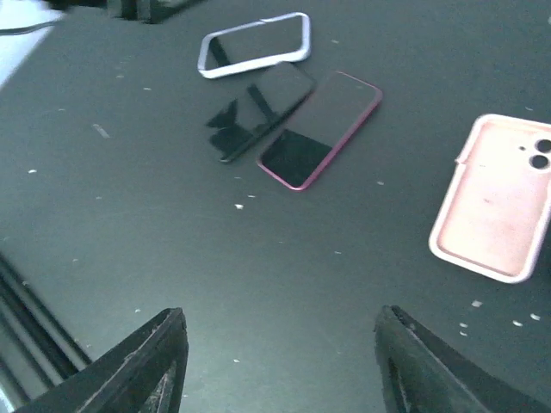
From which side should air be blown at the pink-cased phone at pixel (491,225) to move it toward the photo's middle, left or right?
right
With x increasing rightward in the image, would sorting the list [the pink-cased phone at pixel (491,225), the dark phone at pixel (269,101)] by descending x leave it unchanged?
yes
